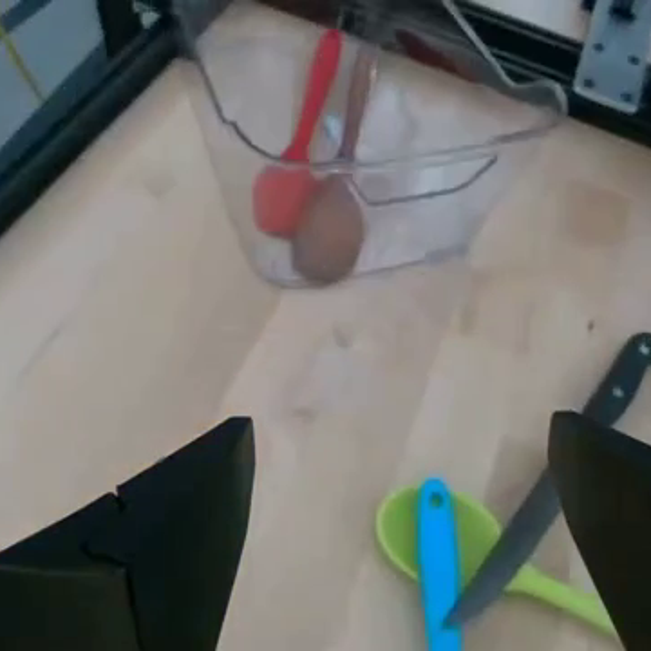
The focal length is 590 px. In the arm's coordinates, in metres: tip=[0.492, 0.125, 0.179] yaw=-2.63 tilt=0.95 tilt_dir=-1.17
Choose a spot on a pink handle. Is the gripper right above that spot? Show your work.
Pink handle: at (324, 69)
Spot straight below the gripper: (306, 599)
Offset right in the picture ≈ -0.002 m
Offset up in the picture ≈ 0.353 m
Picture right, in the arm's axes = (cos(yaw), sin(yaw)) = (cos(-2.63), sin(-2.63)) = (-0.872, -0.490)
Picture up, in the arm's axes = (-sin(yaw), cos(yaw)) = (0.490, -0.872)
Move = offset right · picture right + offset up · picture up = -0.002 · (-0.872, -0.490) + 0.353 · (0.490, -0.872) = (0.175, -0.307) m
Target = tip + move = (0.492, 0.125) + (0.175, -0.307) = (0.667, -0.182) m
Distance to move = √(0.175² + (-0.307)²) = 0.353 m
Lined up (within 0.02 m)? 0.353 ≥ 0.02, so no
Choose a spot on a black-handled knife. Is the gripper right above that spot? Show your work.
Black-handled knife: at (641, 353)
Spot straight below the gripper: (306, 599)
Offset right in the picture ≈ 0.185 m
Offset up in the picture ≈ 0.129 m
Picture right, in the arm's axes = (cos(yaw), sin(yaw)) = (cos(-2.63), sin(-2.63)) = (-0.872, -0.490)
Picture up, in the arm's axes = (-sin(yaw), cos(yaw)) = (0.490, -0.872)
Move = offset right · picture right + offset up · picture up = 0.185 · (-0.872, -0.490) + 0.129 · (0.490, -0.872) = (-0.098, -0.203) m
Target = tip + move = (0.492, 0.125) + (-0.098, -0.203) = (0.394, -0.078) m
Distance to move = √((-0.098)² + (-0.203)²) = 0.225 m
Lined up (within 0.02 m)? 0.225 ≥ 0.02, so no
